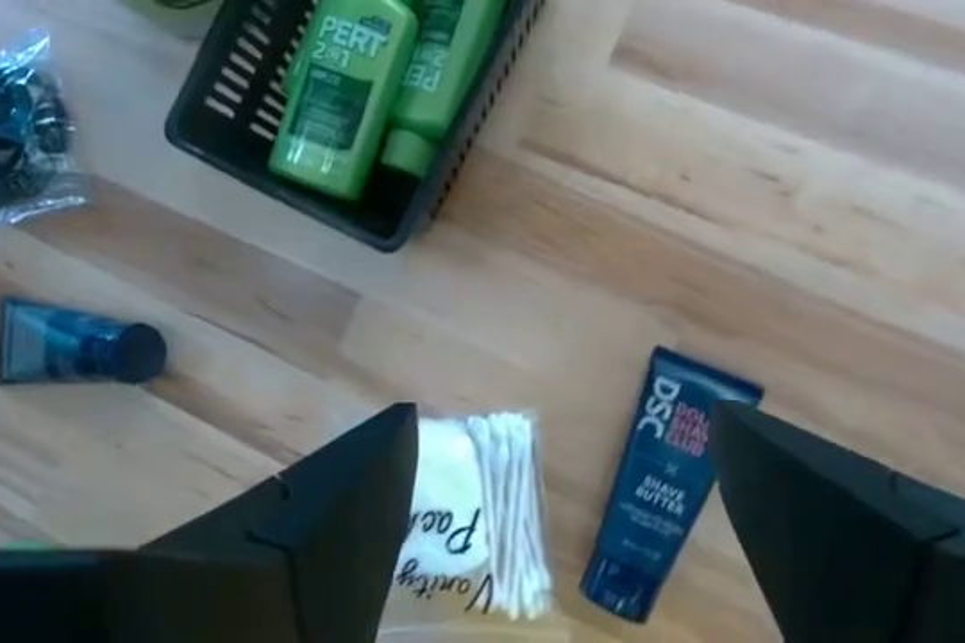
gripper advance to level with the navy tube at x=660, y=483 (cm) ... 9.1
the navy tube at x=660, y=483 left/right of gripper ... right
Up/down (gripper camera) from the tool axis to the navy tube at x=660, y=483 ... down
